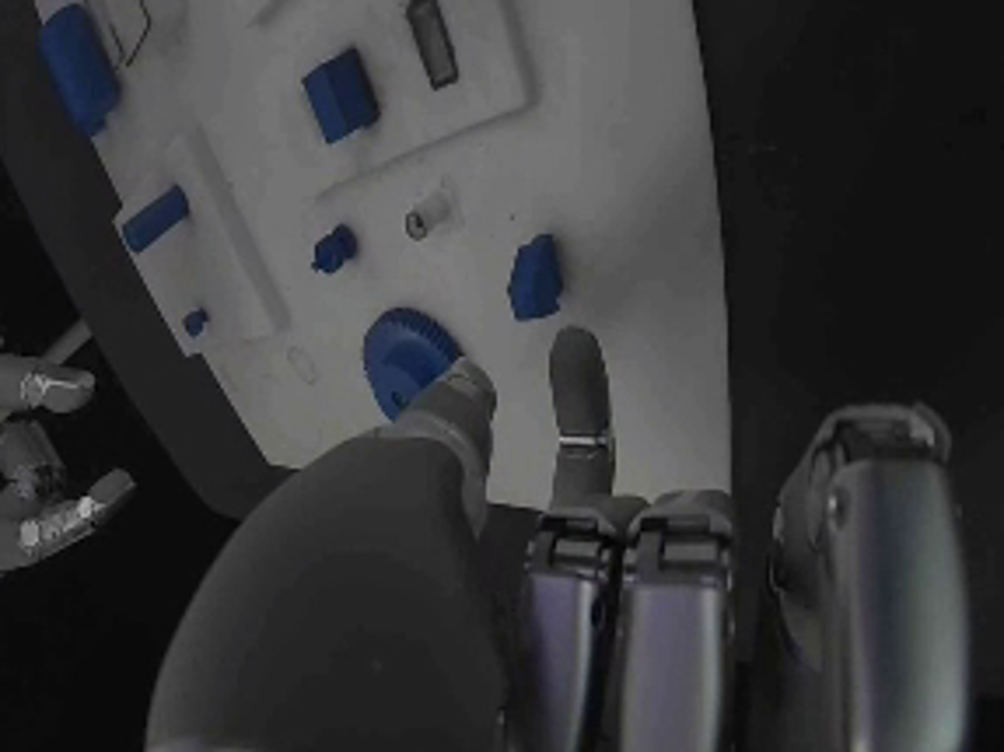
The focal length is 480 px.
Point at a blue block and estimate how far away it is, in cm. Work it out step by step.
Location: (341, 96)
Edge pixels: (329, 65), (355, 130)
Span in pixels = sqrt((355 - 329)**2 + (130 - 65)**2) = 70 px
Real span ~ 2.1 cm
Distance from the camera = focal length * real span / span in pixels = 480 * 2.1 / 70 = 14.4 cm
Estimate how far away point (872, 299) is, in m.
0.113
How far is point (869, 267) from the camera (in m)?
0.109
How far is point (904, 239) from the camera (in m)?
0.099
